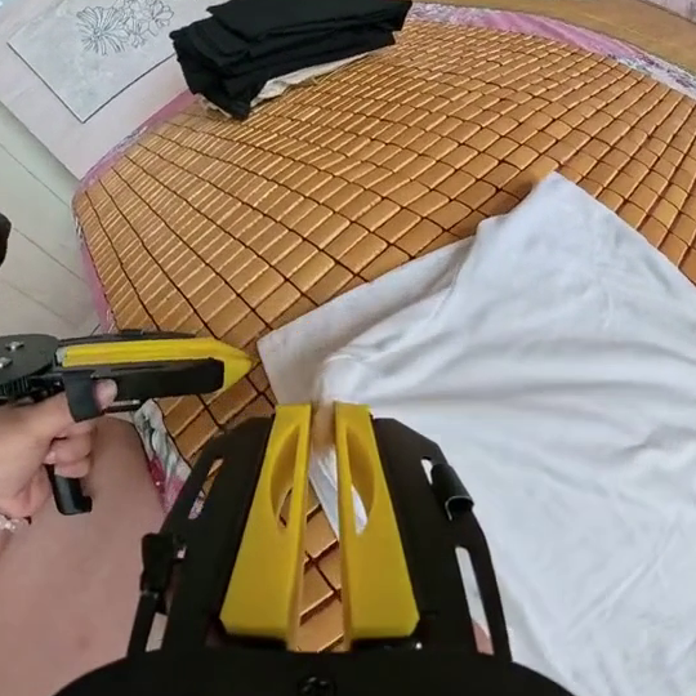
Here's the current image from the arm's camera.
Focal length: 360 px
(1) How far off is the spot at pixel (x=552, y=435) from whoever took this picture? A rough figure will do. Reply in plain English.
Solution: In camera coordinates, the spot at pixel (x=552, y=435) has a depth of 19 cm.
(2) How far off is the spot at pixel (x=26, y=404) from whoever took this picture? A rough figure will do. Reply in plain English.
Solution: In camera coordinates, the spot at pixel (x=26, y=404) has a depth of 16 cm.
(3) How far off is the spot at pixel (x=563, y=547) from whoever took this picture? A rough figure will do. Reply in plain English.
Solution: In camera coordinates, the spot at pixel (x=563, y=547) has a depth of 16 cm.
